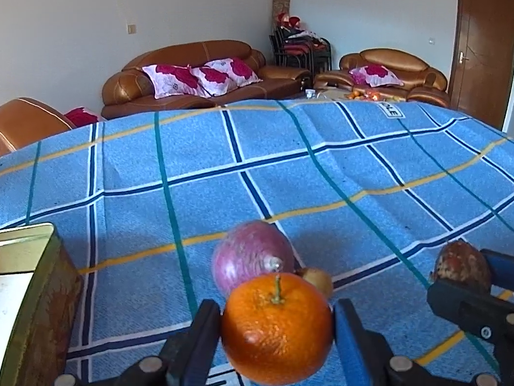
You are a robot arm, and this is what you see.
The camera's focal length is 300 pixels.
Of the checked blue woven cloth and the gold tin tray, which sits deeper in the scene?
the checked blue woven cloth
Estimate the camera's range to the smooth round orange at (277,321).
about 0.10 metres
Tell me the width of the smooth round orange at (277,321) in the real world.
about 0.04 metres
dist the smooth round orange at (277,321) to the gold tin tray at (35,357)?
about 0.13 metres
